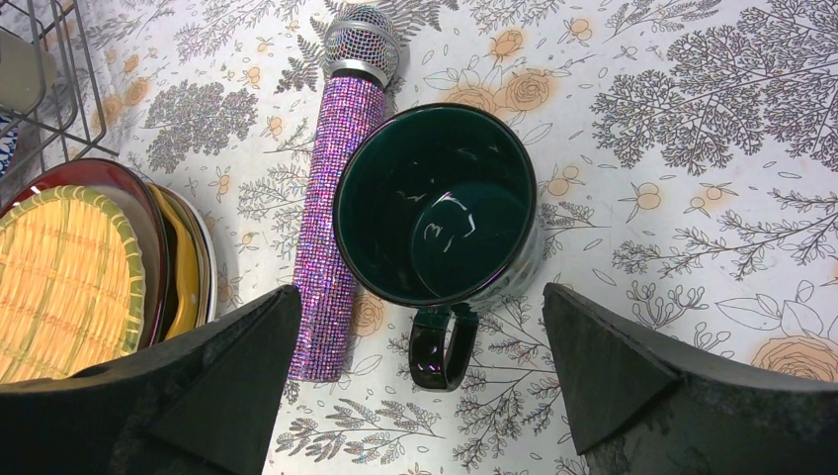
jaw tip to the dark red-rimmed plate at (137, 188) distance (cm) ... 22
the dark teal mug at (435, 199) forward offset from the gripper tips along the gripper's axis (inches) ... 4
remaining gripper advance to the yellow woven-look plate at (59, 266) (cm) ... 9
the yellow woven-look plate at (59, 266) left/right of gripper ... left
